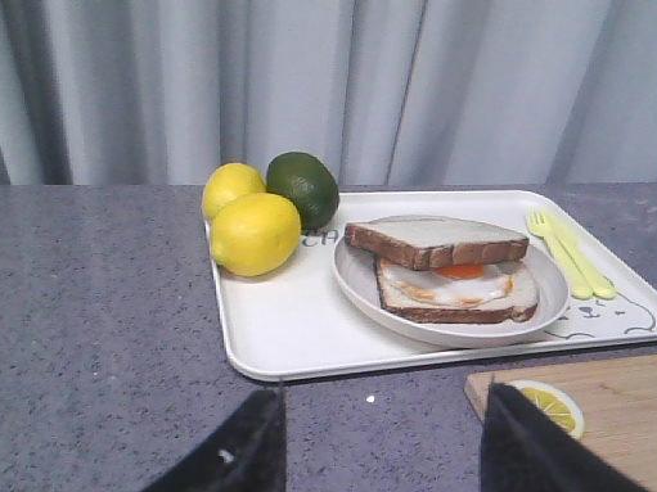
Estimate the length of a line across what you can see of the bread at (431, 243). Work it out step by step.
Actual size ≈ 15.1 cm
Edge pixels: (347, 243), (527, 243)
Size in pixels = 527 - 347 = 180 px
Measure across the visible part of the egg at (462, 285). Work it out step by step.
Actual size ≈ 10.3 cm
Edge pixels: (389, 281), (512, 288)
Size in pixels = sqrt((512 - 389)^2 + (288 - 281)^2) = 123 px
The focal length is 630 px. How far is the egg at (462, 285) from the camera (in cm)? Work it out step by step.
Distance from the camera = focal length * actual size / size in pixels = 630 * 10.3 / 123 = 52.8 cm
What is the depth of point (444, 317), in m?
0.487
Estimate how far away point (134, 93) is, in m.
0.634
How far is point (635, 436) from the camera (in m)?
0.413
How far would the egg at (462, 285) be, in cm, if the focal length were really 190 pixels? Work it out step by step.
Distance from the camera = focal length * actual size / size in pixels = 190 * 10.3 / 123 = 15.9 cm
